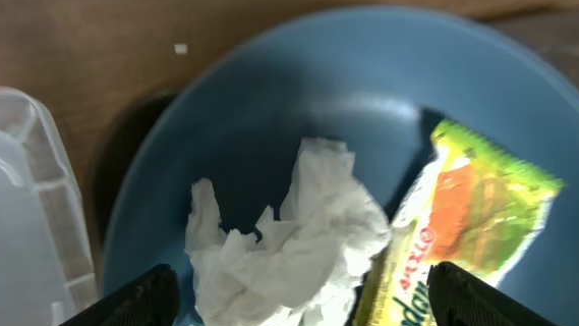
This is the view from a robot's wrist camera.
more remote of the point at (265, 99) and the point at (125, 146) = point at (125, 146)
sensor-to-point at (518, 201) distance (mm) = 140
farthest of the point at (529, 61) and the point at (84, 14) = point at (84, 14)
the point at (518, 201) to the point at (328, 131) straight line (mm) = 91
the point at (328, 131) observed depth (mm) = 166
